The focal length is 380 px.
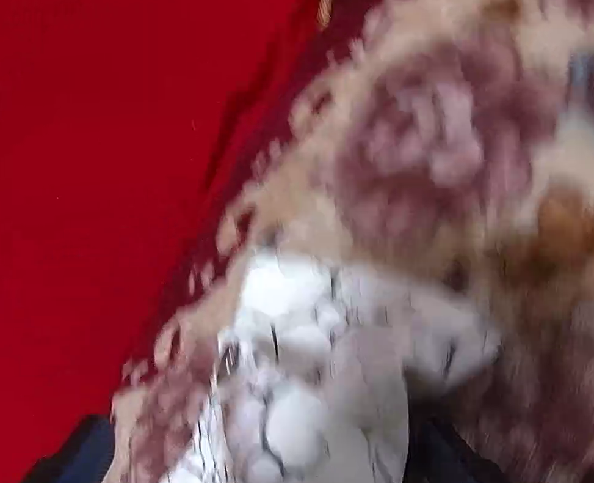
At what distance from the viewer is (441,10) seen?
0.197 metres

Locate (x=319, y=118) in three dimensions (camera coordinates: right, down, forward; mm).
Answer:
(16, -81, 239)

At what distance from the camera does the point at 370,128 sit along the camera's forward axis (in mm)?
195

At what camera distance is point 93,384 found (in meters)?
0.376

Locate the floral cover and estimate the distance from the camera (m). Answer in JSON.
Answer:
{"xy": [531, 151], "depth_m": 0.123}

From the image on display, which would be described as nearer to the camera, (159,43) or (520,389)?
(520,389)

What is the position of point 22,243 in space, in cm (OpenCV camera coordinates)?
(-32.1, -1.2, 35.8)

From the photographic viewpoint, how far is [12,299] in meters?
0.364

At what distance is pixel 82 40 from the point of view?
0.339 meters

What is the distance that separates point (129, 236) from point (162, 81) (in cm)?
16.8

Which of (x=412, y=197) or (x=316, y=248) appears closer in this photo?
(x=412, y=197)

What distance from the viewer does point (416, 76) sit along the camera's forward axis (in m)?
0.187

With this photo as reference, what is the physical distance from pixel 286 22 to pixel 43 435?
1.951ft

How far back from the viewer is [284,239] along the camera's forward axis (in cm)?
20.9

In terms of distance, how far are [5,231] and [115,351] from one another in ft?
0.680

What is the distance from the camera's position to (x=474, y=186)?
136mm

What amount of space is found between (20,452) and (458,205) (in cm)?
60.9

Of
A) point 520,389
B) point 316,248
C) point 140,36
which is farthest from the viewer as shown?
point 140,36

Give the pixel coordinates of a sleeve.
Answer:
(305, 427)
